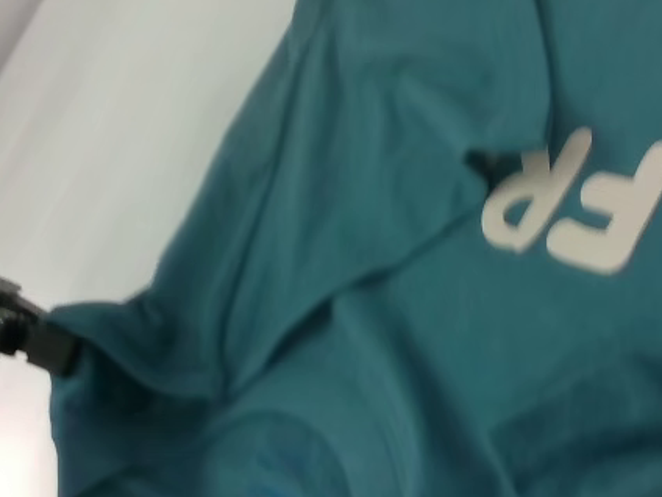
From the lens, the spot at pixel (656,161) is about 30.6cm away.
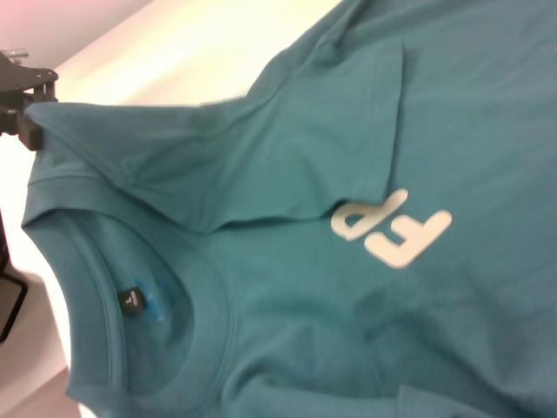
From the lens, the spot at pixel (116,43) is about 76.7cm away.
